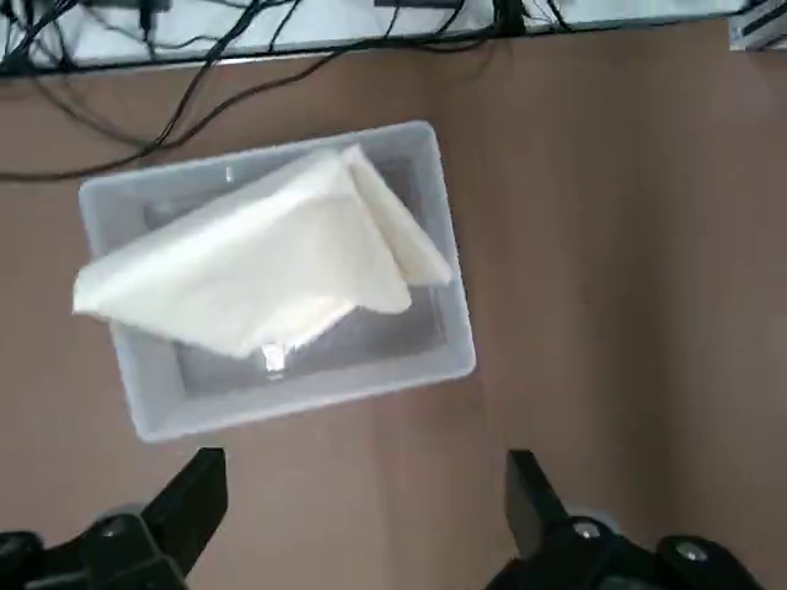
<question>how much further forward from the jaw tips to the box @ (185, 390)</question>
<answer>35.1 cm</answer>
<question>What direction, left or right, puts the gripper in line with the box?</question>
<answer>Left</answer>
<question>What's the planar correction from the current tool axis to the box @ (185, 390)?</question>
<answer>22.8 cm left; 9.2 cm down</answer>
